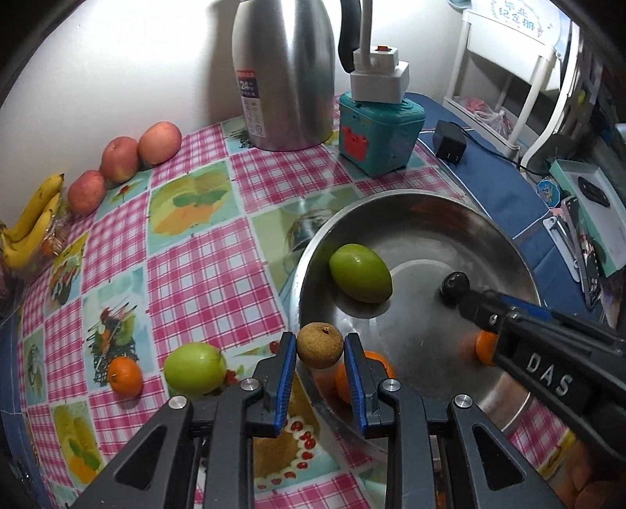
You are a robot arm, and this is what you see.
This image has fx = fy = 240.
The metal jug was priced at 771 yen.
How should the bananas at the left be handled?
Lift them gently without squeezing, since they bruise easily.

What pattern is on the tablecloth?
It has pink and white checked squares alternating with printed pictures of fruit.

How far is the spot at pixel x=236, y=105 to the spot at pixel x=333, y=239? Give it in centimetres.
About 33.9 cm, straight-line.

Depth of the small orange at x=125, y=376 from the viewer? Give it in centimetres.
13.9 cm.

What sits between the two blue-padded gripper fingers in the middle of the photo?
A round brown fruit

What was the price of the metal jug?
771 yen

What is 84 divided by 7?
12

